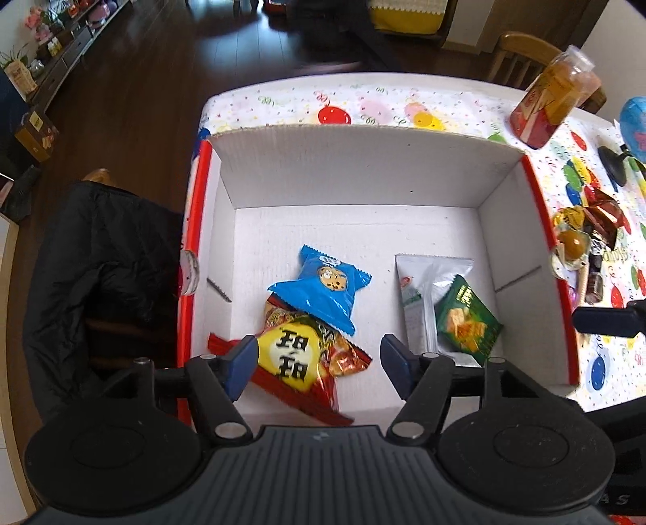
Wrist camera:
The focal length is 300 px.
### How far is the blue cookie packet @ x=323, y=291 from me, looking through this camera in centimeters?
22.3

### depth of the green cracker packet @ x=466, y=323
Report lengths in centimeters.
23.8

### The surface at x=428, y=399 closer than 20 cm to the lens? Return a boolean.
true

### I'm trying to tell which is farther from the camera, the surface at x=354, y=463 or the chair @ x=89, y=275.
chair @ x=89, y=275

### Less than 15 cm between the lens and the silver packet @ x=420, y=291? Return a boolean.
false

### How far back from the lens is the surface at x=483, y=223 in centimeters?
30.6

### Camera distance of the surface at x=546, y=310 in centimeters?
20.0

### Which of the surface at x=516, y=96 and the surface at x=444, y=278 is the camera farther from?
surface at x=516, y=96

